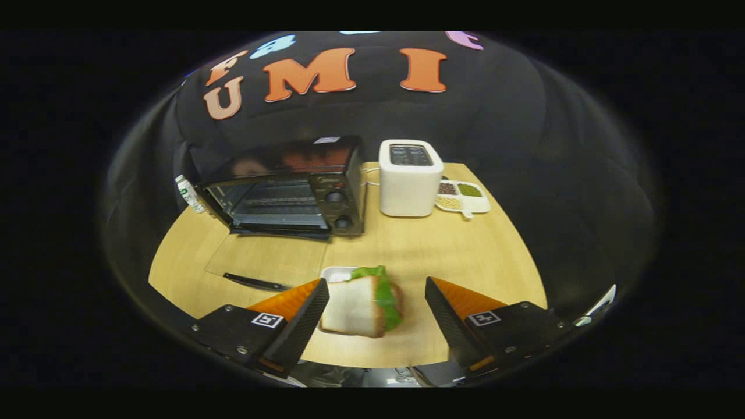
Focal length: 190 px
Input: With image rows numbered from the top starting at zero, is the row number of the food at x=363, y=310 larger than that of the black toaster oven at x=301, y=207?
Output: yes
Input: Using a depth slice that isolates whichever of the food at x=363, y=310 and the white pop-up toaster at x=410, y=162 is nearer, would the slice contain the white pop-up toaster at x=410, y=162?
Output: no
